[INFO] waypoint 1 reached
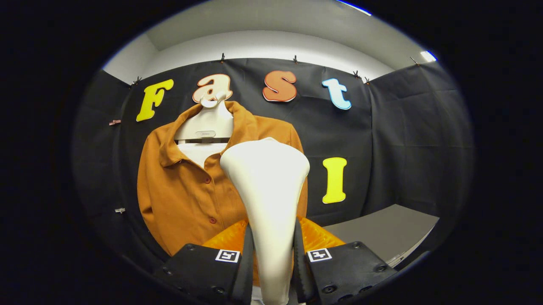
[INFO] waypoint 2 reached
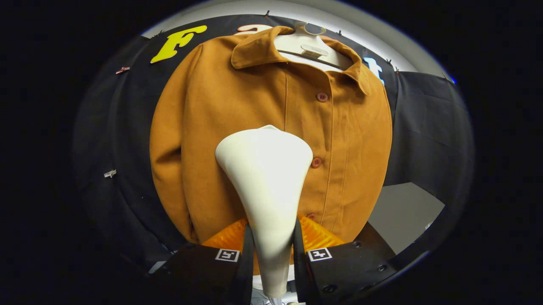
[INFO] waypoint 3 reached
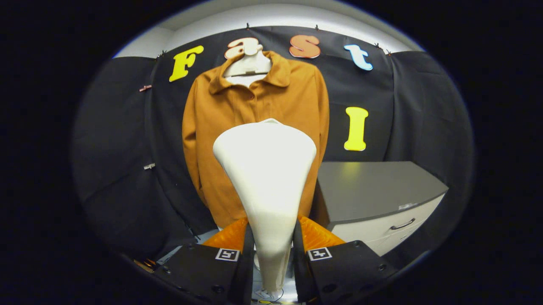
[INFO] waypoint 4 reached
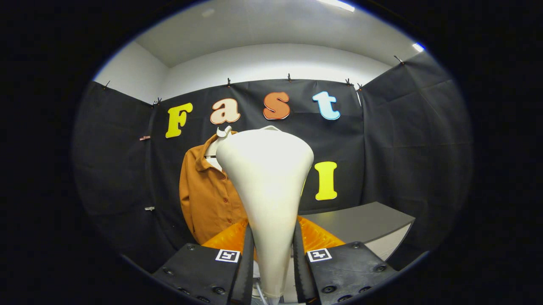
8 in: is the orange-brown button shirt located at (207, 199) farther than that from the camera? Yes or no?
yes

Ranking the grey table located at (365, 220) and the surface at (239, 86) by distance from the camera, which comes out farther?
surface at (239, 86)

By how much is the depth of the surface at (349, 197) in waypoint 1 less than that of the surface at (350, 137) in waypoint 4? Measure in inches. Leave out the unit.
5.9

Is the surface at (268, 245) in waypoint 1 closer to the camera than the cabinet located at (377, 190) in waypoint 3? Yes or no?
yes

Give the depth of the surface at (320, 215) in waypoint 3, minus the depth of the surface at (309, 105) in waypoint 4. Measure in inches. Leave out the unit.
-24.8

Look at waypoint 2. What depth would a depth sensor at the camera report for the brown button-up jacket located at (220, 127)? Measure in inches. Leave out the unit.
5.7

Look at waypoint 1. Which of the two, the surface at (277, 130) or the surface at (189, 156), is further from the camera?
surface at (277, 130)

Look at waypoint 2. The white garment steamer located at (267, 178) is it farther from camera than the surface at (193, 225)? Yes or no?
no

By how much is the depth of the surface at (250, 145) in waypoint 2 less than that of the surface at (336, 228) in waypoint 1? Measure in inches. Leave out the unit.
10.0

